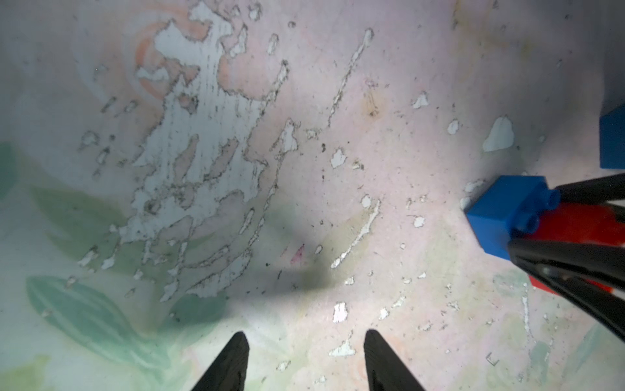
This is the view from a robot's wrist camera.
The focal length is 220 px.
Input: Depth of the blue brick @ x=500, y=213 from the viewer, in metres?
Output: 0.108
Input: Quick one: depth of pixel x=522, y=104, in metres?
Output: 0.117
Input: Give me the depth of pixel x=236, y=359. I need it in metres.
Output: 0.076
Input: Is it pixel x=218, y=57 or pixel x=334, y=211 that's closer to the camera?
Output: pixel x=218, y=57
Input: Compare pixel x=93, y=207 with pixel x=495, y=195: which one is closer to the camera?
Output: pixel x=93, y=207
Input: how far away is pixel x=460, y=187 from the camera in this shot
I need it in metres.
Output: 0.119
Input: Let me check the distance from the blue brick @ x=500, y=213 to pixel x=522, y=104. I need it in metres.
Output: 0.059
